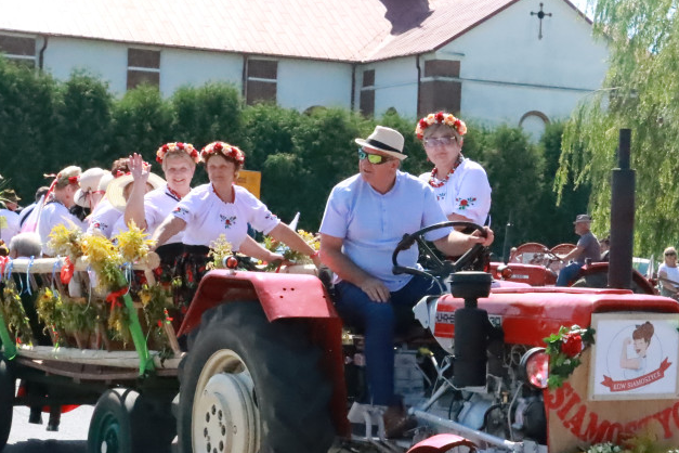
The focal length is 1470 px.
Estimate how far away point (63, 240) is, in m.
9.00
